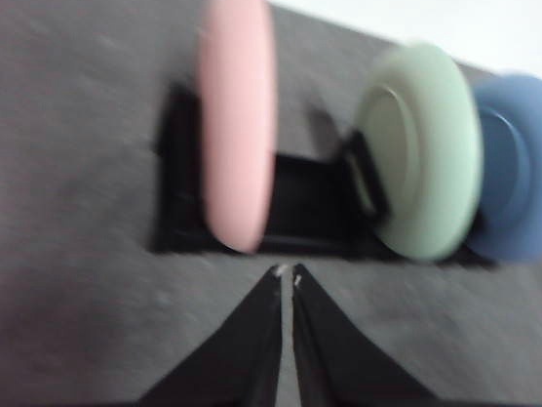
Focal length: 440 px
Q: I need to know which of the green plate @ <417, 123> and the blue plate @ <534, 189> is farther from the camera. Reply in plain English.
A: It's the blue plate.
